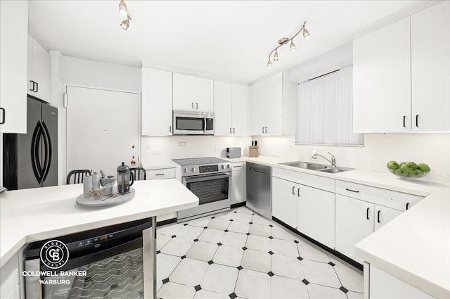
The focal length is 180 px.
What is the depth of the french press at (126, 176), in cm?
131.4
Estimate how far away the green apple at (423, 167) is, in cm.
164.5
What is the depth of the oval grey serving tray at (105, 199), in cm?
116.6
